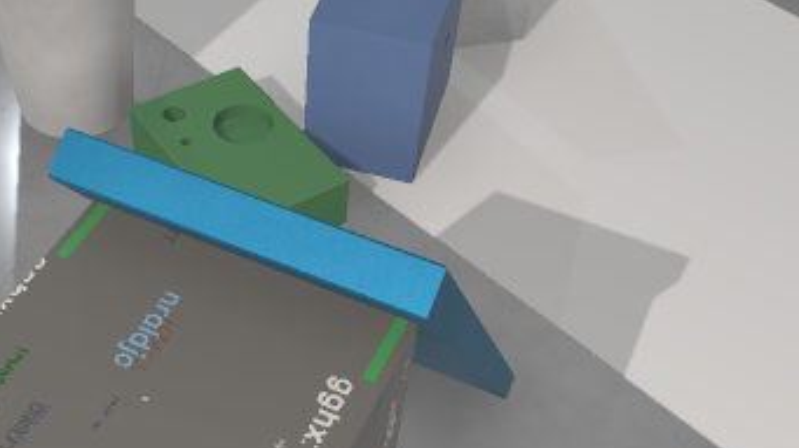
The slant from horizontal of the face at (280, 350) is 0°.
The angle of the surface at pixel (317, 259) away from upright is 54°.
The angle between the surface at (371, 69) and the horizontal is 90°.
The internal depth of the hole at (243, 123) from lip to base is 0.6 cm.
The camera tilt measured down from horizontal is 45°.
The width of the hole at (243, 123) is 2.4 cm.
